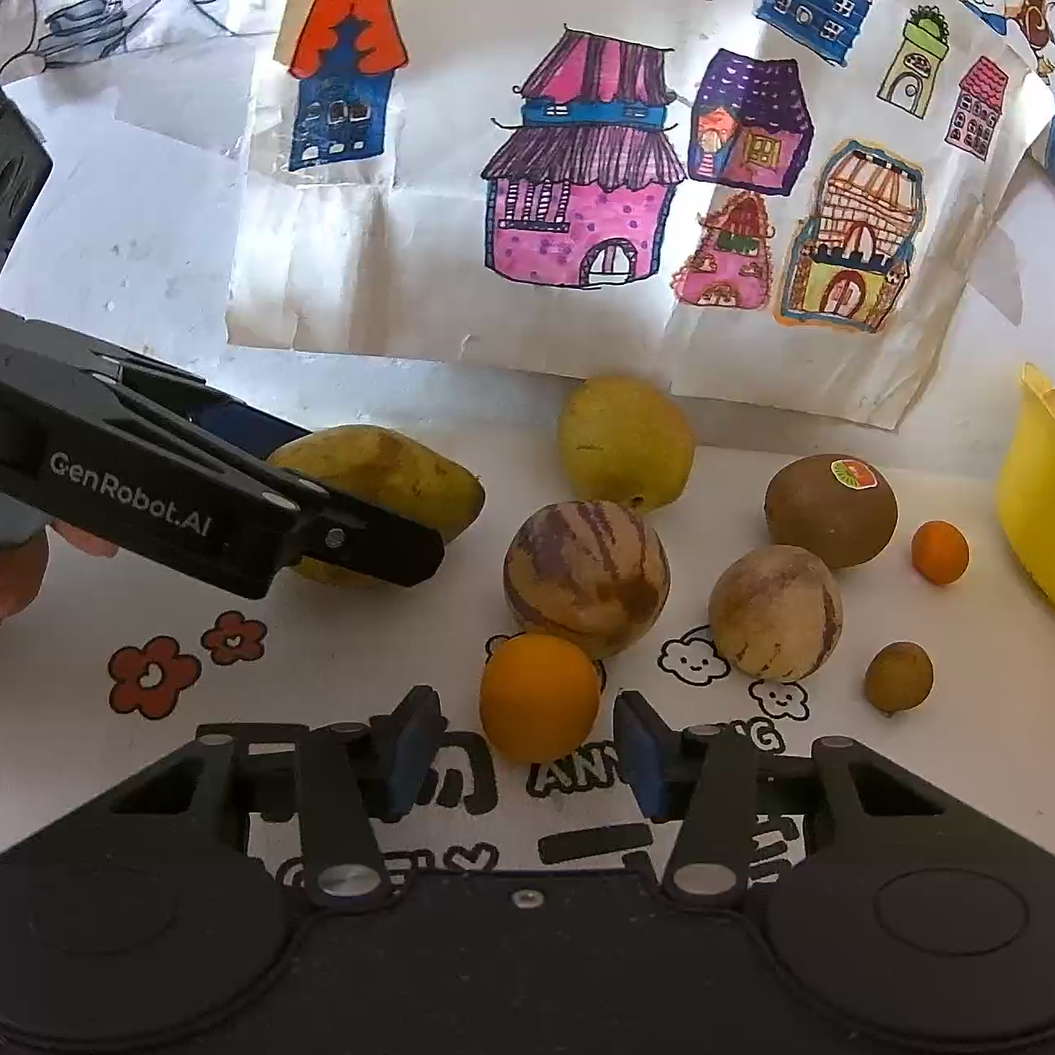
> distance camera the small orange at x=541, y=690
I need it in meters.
That's 0.151 meters.
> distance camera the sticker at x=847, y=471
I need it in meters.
That's 0.227 meters.
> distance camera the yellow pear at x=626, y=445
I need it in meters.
That's 0.220 meters.
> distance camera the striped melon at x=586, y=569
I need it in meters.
That's 0.166 meters.
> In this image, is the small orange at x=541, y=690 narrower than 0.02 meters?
No
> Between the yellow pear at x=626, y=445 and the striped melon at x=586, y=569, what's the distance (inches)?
Looks like 2.9 inches.
